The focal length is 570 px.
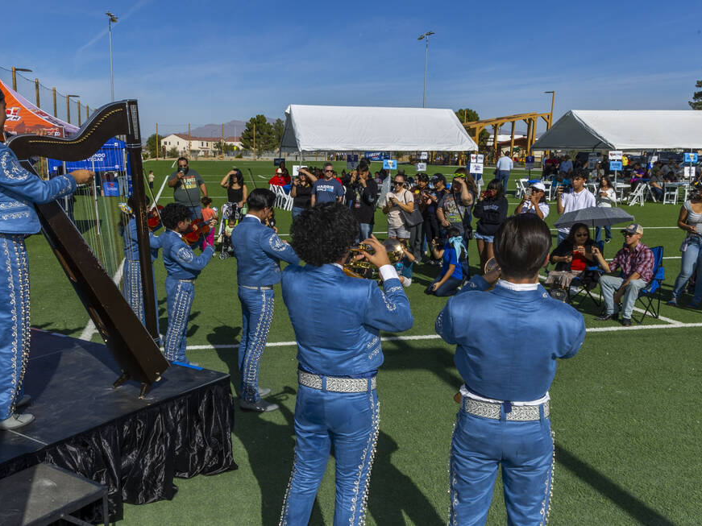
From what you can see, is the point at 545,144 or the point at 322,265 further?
the point at 545,144

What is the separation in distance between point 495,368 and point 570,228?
251 inches

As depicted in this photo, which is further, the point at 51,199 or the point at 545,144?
the point at 545,144

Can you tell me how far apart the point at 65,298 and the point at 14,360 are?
524 cm

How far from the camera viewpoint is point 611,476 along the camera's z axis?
3.77 meters

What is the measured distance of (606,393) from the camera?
16.7ft

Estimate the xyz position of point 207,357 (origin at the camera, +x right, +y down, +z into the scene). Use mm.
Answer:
(-1452, 953, 5680)

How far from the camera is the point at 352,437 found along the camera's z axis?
8.11ft

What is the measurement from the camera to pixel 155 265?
394 inches

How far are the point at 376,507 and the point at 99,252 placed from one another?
3.40m

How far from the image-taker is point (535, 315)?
87.0 inches

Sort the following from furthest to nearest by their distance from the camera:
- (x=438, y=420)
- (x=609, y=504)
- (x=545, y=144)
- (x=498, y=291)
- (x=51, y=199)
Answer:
(x=545, y=144)
(x=438, y=420)
(x=609, y=504)
(x=51, y=199)
(x=498, y=291)

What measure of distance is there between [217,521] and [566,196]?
768 cm

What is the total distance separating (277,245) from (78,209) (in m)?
3.58

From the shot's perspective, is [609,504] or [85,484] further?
[609,504]

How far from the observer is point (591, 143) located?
23.2m

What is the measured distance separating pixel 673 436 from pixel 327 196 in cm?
674

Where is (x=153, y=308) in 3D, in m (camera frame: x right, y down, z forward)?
(-1.27, 0.30, 3.59)

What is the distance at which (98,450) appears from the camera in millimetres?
3139

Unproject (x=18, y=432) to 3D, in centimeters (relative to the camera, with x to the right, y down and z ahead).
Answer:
(-183, 94, 300)

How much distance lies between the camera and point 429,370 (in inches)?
217

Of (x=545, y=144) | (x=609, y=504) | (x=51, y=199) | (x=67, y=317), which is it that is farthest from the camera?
(x=545, y=144)

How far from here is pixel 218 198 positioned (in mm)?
22019
